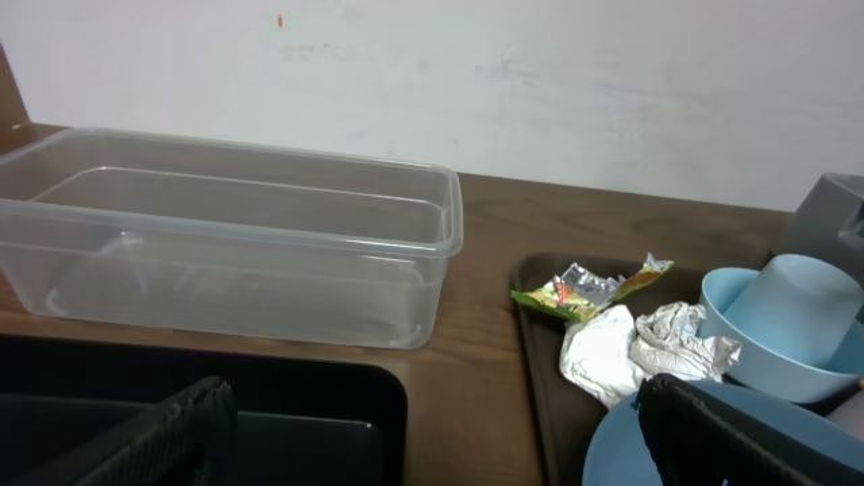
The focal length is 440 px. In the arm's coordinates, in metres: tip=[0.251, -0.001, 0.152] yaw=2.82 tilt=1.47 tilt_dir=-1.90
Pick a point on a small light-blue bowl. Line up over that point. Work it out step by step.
Small light-blue bowl: at (802, 384)
Spot straight below the gripper: below the picture
Error right in the picture ~ 0.272 m
Error up in the picture ~ 0.141 m
Picture right, in the arm's axes = (cos(yaw), sin(yaw)) = (cos(2.82), sin(2.82)) = (-0.949, 0.316)
Picture up, in the arm's axes = (-sin(yaw), cos(yaw)) = (-0.316, -0.949)
Move = error right * picture right + error up * picture up = 0.272 * (-0.949, 0.316) + 0.141 * (-0.316, -0.949) = (-0.303, -0.048) m
Target = tip + move = (0.251, -0.001) + (-0.303, -0.048) = (-0.052, -0.049) m
Distance to move = sqrt((-0.303)**2 + (-0.048)**2) = 0.307 m
Lined up before the move (within 0.02 m)? 0.307 >= 0.02, so no
